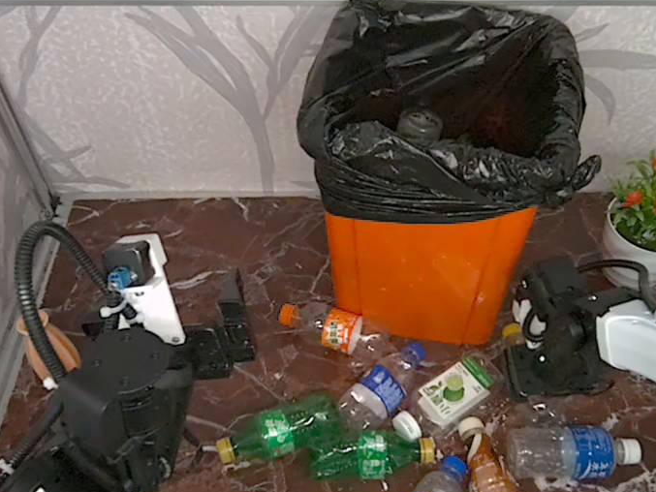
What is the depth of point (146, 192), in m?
1.266
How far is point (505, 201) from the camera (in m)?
0.764
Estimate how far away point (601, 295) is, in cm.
73.9
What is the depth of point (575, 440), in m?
0.881
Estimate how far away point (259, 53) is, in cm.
106.3
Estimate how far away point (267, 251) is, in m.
1.158
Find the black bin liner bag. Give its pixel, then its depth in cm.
(426, 112), 103.8 cm
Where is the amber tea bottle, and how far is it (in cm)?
(488, 476), 85.9 cm
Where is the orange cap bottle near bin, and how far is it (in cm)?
(345, 332), 99.2 cm
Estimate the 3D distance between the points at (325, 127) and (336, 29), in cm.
20.0
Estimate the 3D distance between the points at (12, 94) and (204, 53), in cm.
30.8
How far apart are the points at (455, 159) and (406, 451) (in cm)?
39.2
